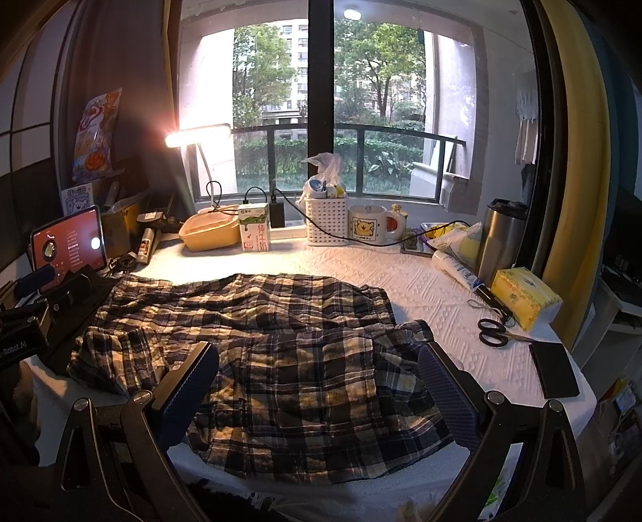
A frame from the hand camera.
The arm nudges the lit desk lamp directly toward the steel tumbler. In which image direction does the lit desk lamp move, left or right? right
Explaining to a person looking back at the camera: is the lit desk lamp on their right or left relative to the steel tumbler? right
Is `depth(the lit desk lamp) - depth(the yellow tissue pack)` negative or positive? positive
